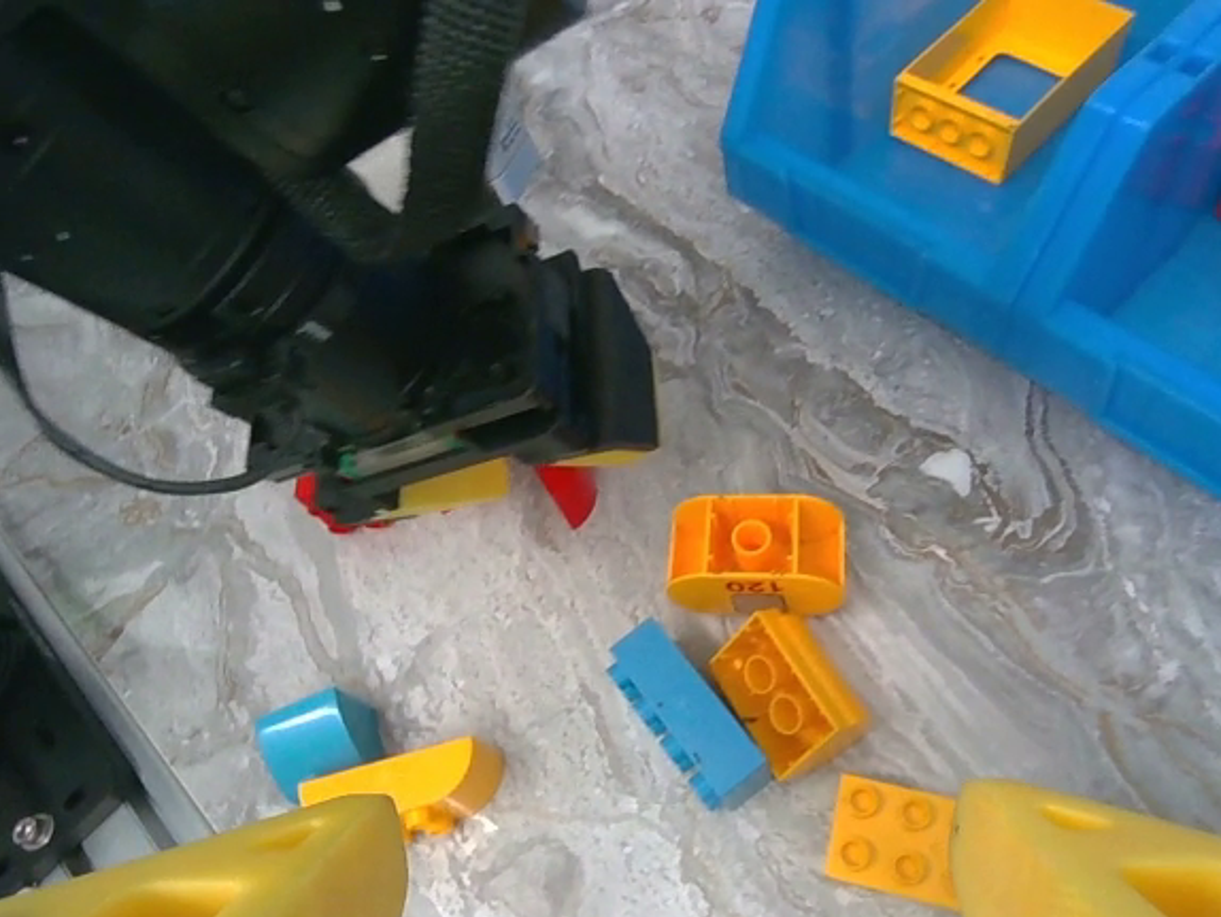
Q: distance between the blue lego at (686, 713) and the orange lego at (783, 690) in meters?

About 0.034 metres

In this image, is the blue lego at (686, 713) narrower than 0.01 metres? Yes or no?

No

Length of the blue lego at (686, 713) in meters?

About 0.066 metres

